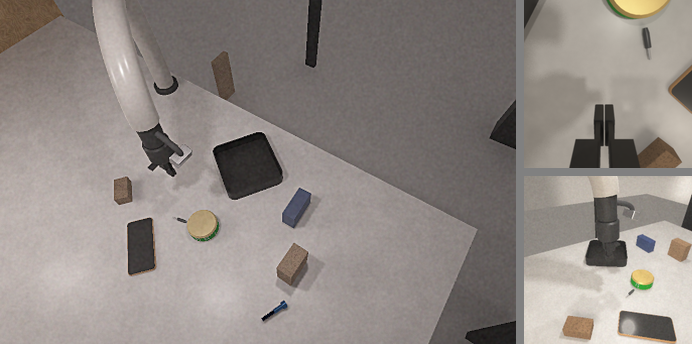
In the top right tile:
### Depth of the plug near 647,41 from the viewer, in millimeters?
Approximately 236 millimeters

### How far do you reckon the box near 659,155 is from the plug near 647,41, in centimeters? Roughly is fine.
Approximately 18 centimeters

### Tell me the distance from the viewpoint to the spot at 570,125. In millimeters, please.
Approximately 285 millimeters

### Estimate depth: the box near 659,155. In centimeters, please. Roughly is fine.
Approximately 28 centimeters

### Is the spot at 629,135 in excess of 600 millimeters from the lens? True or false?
False

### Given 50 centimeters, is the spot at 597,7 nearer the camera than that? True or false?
True

